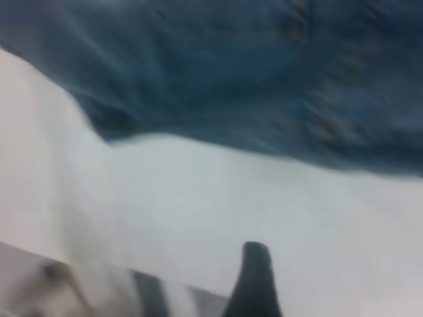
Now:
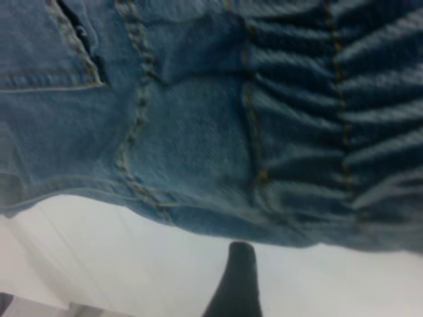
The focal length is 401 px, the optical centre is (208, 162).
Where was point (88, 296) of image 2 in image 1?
[112, 249]
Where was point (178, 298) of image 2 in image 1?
[224, 263]
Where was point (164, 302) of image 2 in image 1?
[205, 265]
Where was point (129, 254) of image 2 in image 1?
[189, 210]
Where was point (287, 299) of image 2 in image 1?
[353, 278]
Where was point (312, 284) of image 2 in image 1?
[390, 265]
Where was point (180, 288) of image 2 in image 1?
[231, 252]
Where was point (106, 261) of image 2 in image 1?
[156, 214]
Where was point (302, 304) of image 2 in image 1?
[368, 285]
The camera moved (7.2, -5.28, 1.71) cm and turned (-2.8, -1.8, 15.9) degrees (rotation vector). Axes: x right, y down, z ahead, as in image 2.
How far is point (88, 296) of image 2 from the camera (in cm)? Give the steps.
Same point in image 1: (112, 249)
Lens distortion: small
With the camera's turn undone = (112, 249) rotated by (2.8, 1.8, -15.9) degrees = (150, 249)
Disparity in x = 150 - 88 = 62 px
Pixels from centre = 150 - 208 = -58 px
Depth = (focal length * move right - pixels from centre * move ahead) / disparity = (401 * 7.2 - (-58) * 1.71) / 62 = (2887.2 - (-99.18)) / 62 = 2986.38 / 62 = 48.2 cm
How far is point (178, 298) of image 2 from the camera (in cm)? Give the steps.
Same point in image 1: (224, 263)
Lens distortion: small
With the camera's turn undone = (224, 263) rotated by (2.8, 1.8, -15.9) degrees = (260, 233)
Disparity in x = 260 - 178 = 82 px
Pixels from centre = 260 - 208 = 52 px
Depth = (focal length * move right - pixels from centre * move ahead) / disparity = (401 * 7.2 - 52 * 1.71) / 82 = (2887.2 - 88.92) / 82 = 2798.28 / 82 = 34.1 cm
